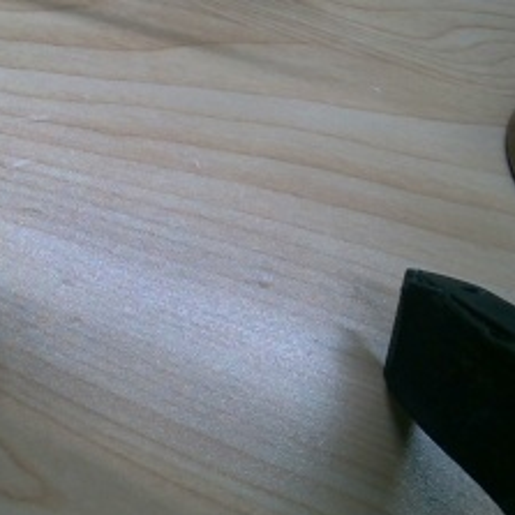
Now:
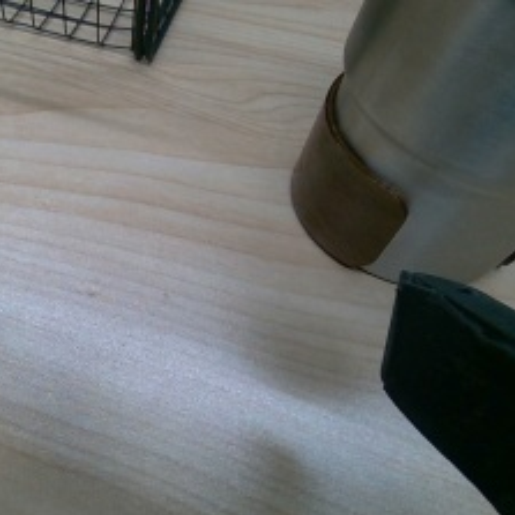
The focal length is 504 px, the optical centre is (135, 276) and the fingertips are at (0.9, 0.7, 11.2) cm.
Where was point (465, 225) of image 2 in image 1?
out of view
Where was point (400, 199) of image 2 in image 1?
out of view
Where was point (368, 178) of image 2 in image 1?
out of view
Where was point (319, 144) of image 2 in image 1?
out of view
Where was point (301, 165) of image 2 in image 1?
out of view
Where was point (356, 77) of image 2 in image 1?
out of view
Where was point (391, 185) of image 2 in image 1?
out of view
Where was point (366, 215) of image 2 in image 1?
out of view
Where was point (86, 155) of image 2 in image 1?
[239, 105]
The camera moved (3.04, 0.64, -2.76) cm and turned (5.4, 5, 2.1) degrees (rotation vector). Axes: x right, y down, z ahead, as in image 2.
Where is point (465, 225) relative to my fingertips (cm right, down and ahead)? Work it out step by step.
Match in image 1: out of view, so can't triangulate
Depth by eye ~ 11.9 cm
Right of the camera = (x - centre x) * depth / focal length = (465 - 135) * 11.9 / 504 = 7.8 cm
Down from the camera = (y - centre y) * depth / focal length = (225 - 276) * 11.9 / 504 = -1.2 cm
From the fingertips = (right, down, depth) - fingertips = (7.8, -1.2, 11.9) - (0.9, 0.7, 11.2) = (6.9, -1.9, 0.7) cm
Is that point where the fingertips would close? no
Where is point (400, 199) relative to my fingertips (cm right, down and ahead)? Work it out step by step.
Match in image 1: out of view, so can't triangulate
Depth by eye ~ 12.2 cm
Right of the camera = (x - centre x) * depth / focal length = (400 - 135) * 12.2 / 504 = 6.4 cm
Down from the camera = (y - centre y) * depth / focal length = (199 - 276) * 12.2 / 504 = -1.9 cm
From the fingertips = (right, down, depth) - fingertips = (6.4, -1.9, 12.2) - (0.9, 0.7, 11.2) = (5.5, -2.6, 1.0) cm
Is that point where the fingertips would close? no
